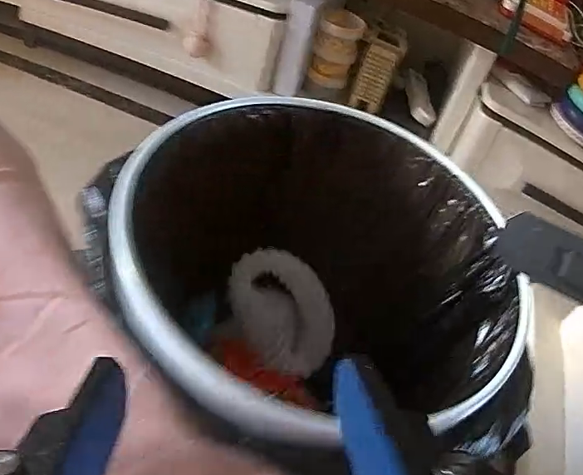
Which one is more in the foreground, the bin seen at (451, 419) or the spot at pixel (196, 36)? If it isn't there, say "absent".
the bin seen at (451, 419)
